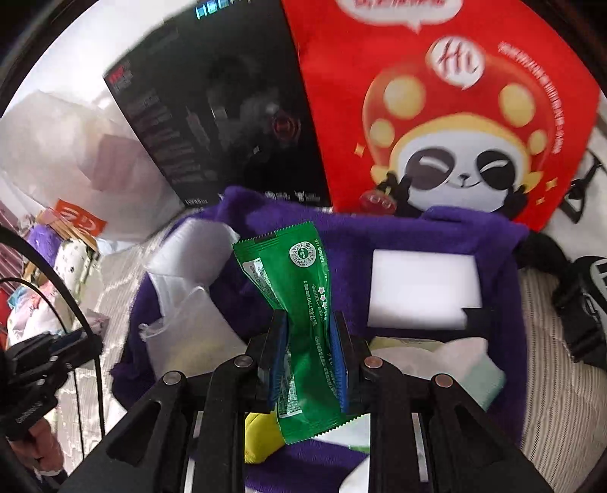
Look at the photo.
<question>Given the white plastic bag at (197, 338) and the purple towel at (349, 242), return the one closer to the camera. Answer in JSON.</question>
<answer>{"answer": "white plastic bag"}</answer>
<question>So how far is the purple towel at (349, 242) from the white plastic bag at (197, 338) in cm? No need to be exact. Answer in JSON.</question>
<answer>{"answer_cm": 14}</answer>
